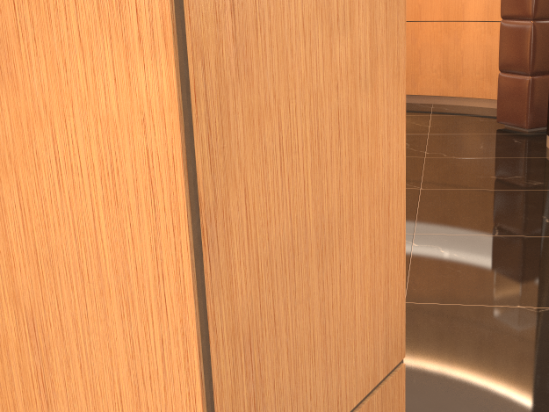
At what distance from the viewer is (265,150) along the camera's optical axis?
2.28ft

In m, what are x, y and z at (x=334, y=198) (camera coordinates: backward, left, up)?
(-0.81, -0.06, 0.01)

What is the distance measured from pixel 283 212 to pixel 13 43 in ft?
0.92

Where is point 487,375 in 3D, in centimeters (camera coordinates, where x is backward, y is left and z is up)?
(-284, -79, -63)

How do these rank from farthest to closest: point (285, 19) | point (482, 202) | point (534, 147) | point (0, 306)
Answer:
point (534, 147), point (482, 202), point (0, 306), point (285, 19)

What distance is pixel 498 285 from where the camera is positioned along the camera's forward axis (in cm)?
365

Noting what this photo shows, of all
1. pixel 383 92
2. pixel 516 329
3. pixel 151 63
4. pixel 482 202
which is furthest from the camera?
pixel 482 202

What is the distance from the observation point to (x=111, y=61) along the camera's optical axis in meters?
0.63

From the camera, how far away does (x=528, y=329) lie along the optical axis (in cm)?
318

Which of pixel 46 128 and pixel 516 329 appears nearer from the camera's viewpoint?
pixel 46 128

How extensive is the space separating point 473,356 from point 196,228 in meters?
2.56

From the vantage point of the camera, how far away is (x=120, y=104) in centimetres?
64

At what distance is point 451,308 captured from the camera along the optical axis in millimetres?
3427

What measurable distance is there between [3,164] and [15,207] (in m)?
0.04

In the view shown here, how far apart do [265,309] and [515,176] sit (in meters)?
5.20

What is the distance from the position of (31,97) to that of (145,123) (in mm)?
133

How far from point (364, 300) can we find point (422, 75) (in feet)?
27.2

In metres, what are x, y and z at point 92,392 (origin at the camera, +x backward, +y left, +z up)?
(-0.76, 0.17, -0.18)

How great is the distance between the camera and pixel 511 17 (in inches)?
277

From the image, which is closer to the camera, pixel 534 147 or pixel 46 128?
pixel 46 128

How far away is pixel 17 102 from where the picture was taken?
0.71 meters

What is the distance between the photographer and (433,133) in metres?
7.24

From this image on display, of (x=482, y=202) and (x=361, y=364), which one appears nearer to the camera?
(x=361, y=364)
